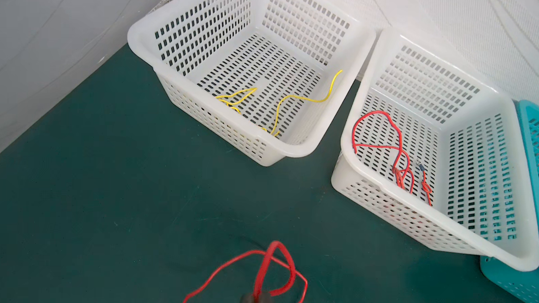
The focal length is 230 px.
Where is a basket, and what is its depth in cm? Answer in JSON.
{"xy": [232, 38], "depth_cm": 44.2}
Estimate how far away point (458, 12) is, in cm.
37.6
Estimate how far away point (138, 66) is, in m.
0.383
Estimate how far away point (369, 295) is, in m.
0.306
